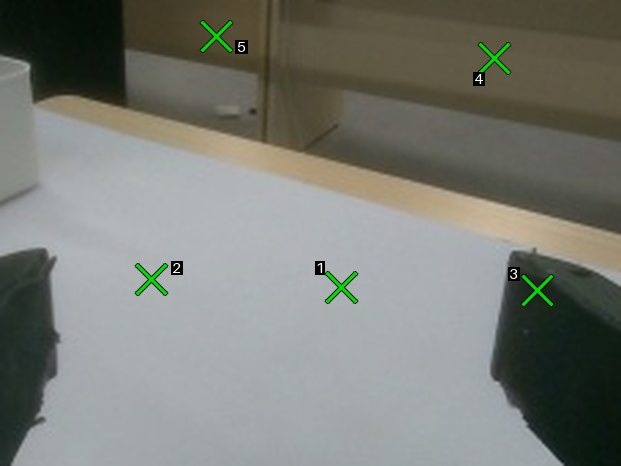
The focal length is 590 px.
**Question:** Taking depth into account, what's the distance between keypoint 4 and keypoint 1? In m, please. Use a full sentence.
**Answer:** The Euclidean distance from keypoint 4 to keypoint 1 measures 1.482 m.

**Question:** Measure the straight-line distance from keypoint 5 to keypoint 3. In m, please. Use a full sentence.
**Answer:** The actual distance between keypoint 5 and keypoint 3 is close to 1.986 m.

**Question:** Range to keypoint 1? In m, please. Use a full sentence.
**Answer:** Relative to the camera, keypoint 1 sits at a depth of 0.376 m.

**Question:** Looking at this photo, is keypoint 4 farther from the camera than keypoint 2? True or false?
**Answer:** True.

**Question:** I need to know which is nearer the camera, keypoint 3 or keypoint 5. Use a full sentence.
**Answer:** Of keypoint 3 and keypoint 5, the camera is closer to keypoint 3.

